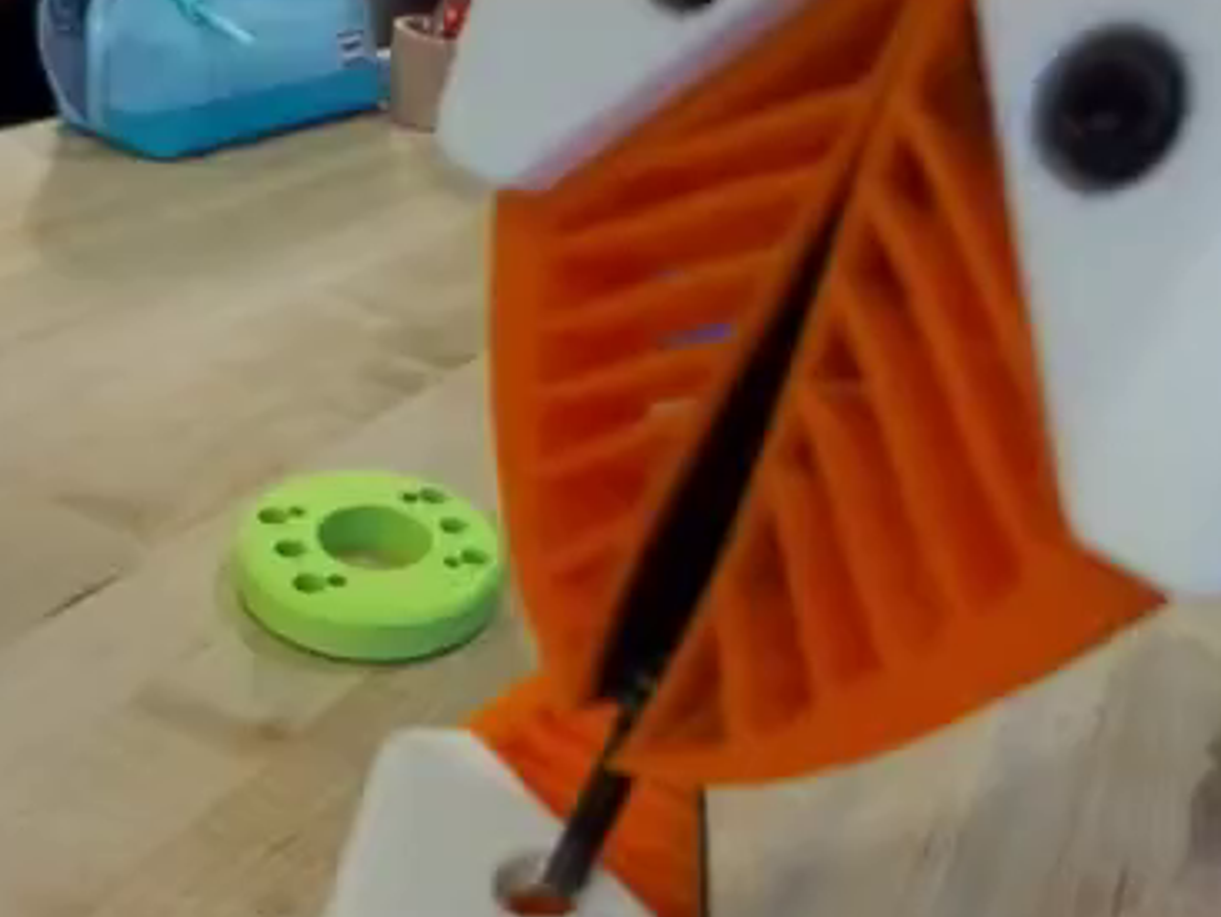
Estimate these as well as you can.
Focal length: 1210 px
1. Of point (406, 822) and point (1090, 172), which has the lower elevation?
Point (406, 822)
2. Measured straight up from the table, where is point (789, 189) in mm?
240 mm
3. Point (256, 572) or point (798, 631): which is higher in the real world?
Point (798, 631)
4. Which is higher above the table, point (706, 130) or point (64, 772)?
Point (706, 130)
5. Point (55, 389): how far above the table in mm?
0 mm
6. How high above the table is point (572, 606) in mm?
200 mm
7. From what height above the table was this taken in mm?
269 mm
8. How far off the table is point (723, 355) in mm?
226 mm
